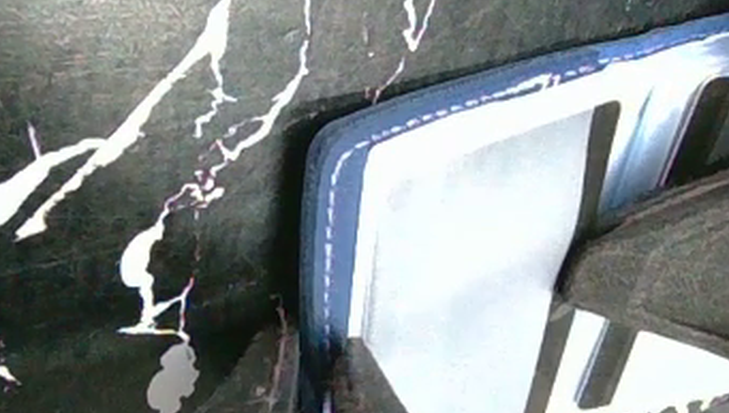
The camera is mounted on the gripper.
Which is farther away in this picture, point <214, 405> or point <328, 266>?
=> Point <328, 266>.
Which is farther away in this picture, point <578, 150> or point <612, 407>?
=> Point <612, 407>.
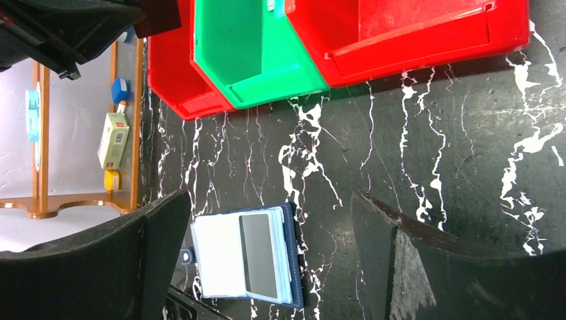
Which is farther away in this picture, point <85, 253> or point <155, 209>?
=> Point <155, 209>.
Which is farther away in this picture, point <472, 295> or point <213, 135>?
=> Point <213, 135>.
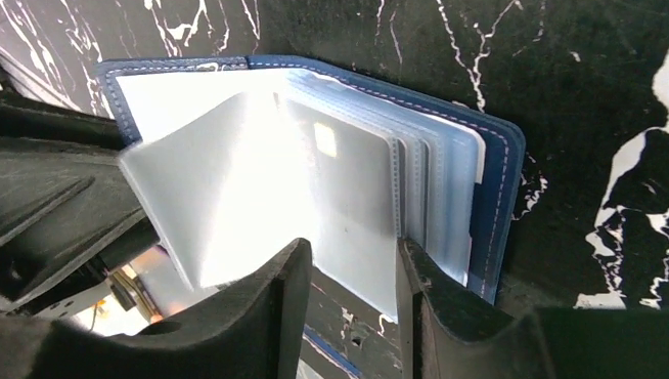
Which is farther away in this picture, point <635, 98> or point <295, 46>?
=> Point <295, 46>.
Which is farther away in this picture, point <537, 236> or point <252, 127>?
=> Point <252, 127>.
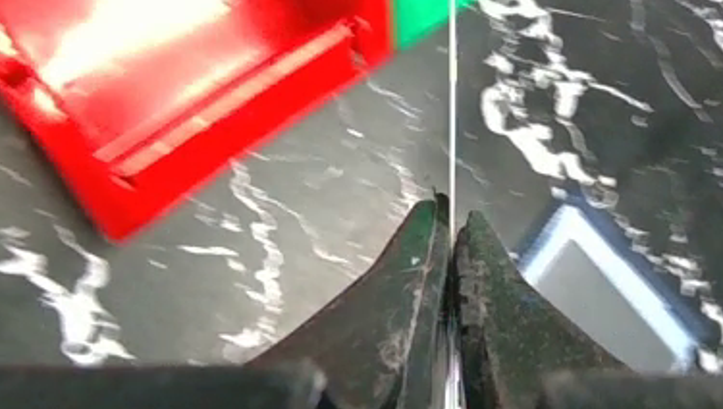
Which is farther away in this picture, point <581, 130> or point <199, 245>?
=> Point <581, 130>.
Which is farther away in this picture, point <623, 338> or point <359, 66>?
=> Point <623, 338>.
